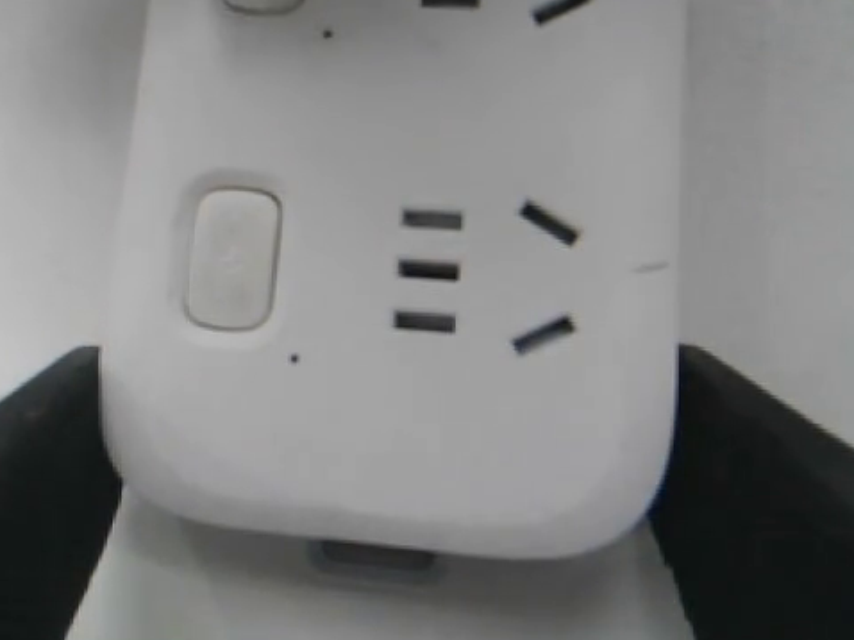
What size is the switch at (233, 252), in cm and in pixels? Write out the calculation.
Real span ≈ 1.8 cm
Endpoints: (226, 330), (240, 189)
Span in the image = √((240 − 226)² + (330 − 189)²) = 142 px
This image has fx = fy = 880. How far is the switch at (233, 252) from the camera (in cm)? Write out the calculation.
Depth = focal length × real span / span in the image = 880 × 1.8 / 142 = 11.2 cm
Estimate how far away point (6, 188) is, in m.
0.147
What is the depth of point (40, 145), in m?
0.148
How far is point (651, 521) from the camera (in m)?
0.120
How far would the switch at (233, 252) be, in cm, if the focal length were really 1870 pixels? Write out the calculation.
Depth = focal length × real span / span in the image = 1870 × 1.8 / 142 = 23.7 cm
